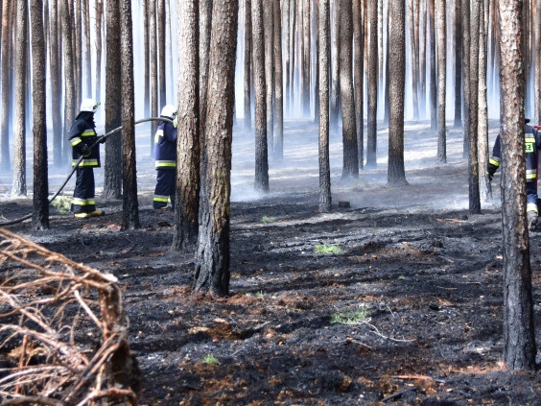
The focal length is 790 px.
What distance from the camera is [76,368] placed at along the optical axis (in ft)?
11.1

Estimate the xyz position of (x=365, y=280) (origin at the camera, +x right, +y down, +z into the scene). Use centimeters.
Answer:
(104, 84, 869)

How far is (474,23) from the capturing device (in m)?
13.0

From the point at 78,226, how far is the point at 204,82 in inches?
167

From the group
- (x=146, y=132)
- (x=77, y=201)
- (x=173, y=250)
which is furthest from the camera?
(x=146, y=132)

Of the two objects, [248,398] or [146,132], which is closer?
[248,398]

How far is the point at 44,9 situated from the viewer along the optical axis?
78.8ft

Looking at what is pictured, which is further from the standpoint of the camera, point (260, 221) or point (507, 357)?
point (260, 221)

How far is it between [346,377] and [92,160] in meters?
8.69

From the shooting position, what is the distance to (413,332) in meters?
6.81

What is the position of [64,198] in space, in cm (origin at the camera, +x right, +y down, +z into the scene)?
(-413, -10, 1566)

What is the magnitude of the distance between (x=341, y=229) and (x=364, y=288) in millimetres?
4029

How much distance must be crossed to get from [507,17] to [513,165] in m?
1.00

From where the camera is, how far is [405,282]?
8.64m

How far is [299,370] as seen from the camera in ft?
19.0

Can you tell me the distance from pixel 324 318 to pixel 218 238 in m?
1.31

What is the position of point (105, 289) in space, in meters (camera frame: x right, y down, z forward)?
(-0.72, 0.37, 3.41)

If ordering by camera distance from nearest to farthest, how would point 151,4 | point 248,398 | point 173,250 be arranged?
point 248,398 → point 173,250 → point 151,4

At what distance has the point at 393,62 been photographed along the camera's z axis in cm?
1685

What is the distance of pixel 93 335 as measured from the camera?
615 cm

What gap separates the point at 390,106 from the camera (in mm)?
16905

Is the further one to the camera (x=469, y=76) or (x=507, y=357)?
(x=469, y=76)

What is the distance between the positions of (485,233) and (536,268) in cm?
248
